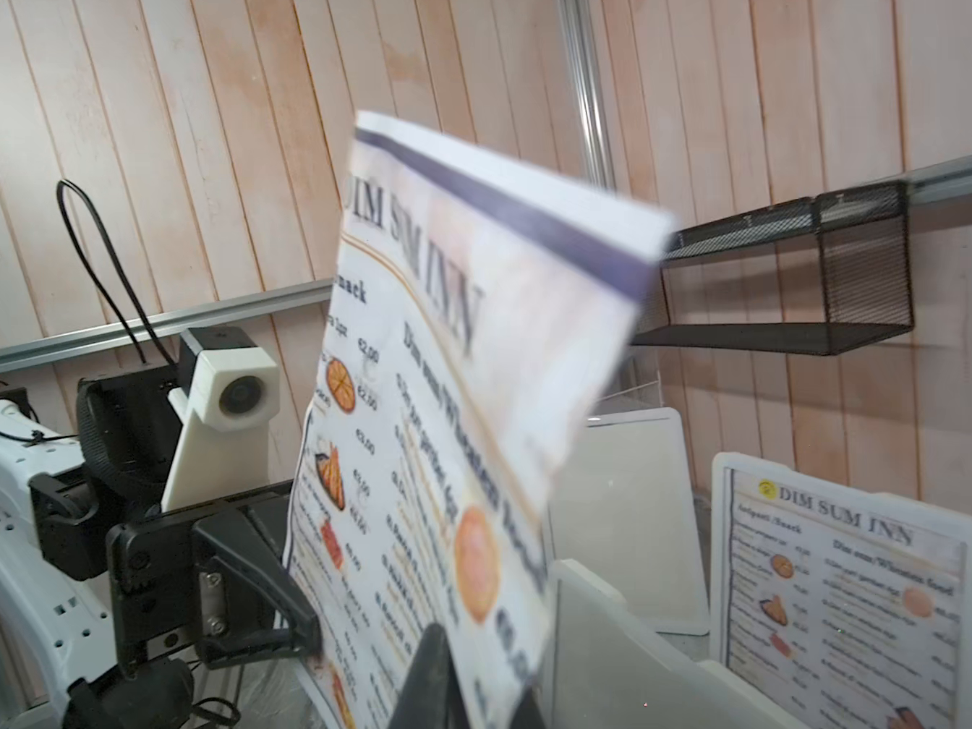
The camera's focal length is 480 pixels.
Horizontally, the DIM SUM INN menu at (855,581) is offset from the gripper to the right.
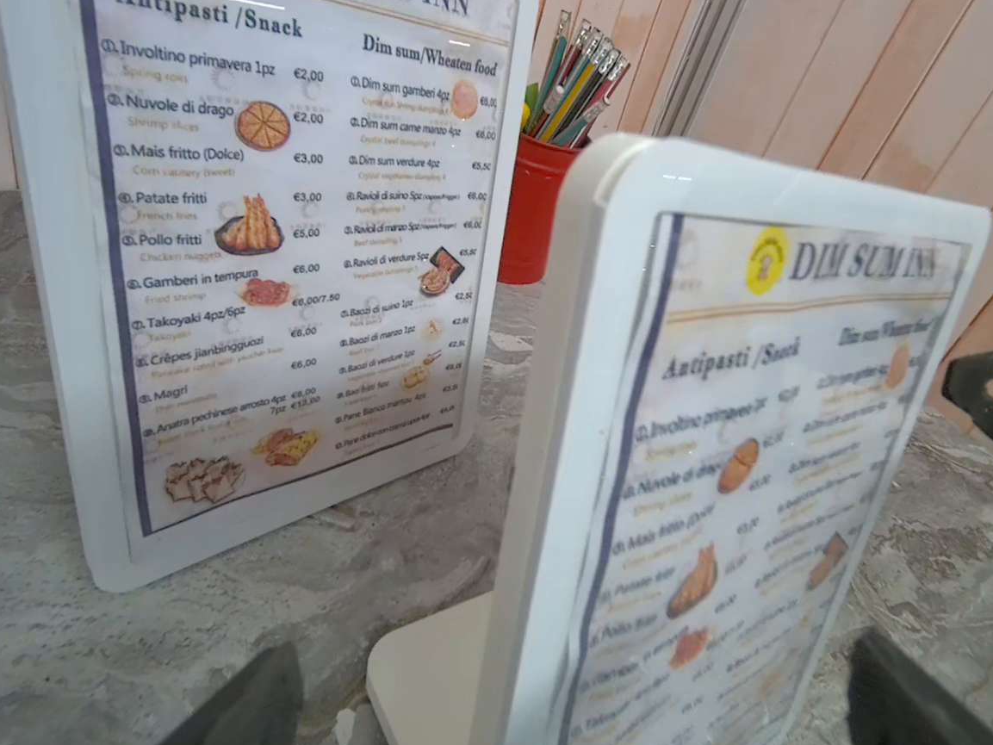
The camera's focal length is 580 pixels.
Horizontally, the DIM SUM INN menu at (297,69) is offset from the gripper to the left.
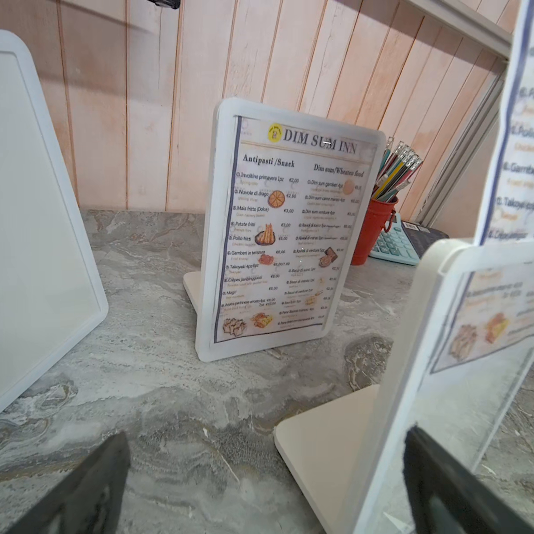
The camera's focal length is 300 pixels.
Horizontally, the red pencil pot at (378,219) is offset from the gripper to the right.
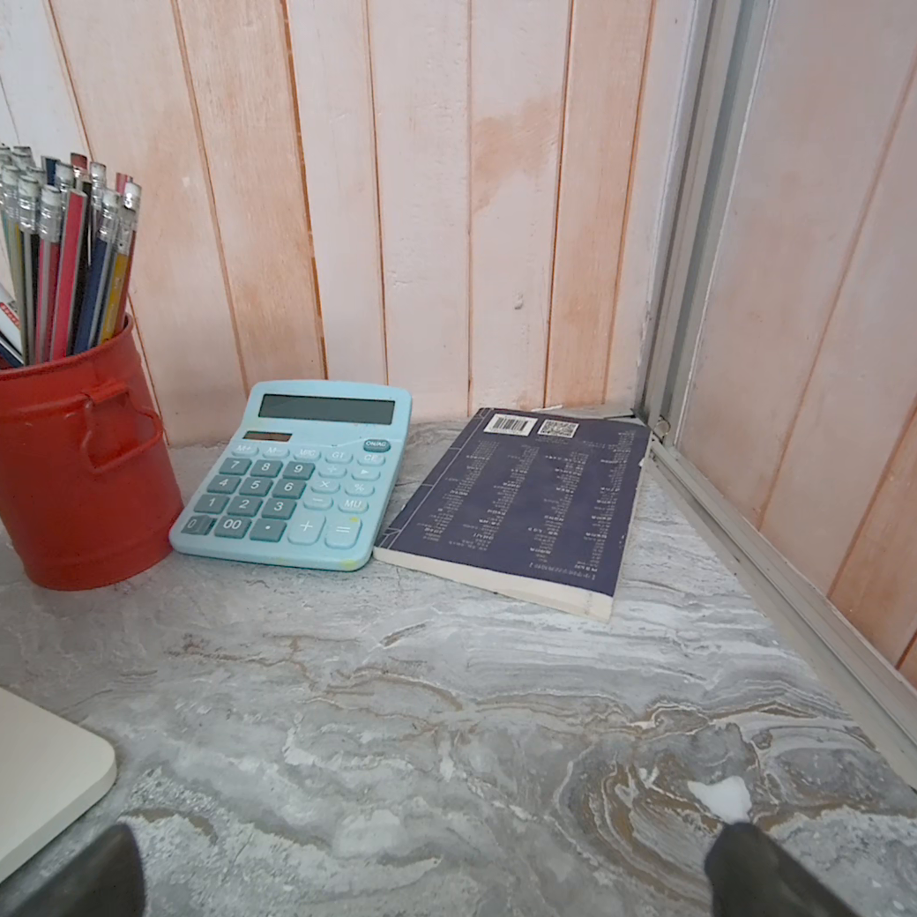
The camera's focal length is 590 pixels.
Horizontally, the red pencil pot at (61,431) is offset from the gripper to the left.
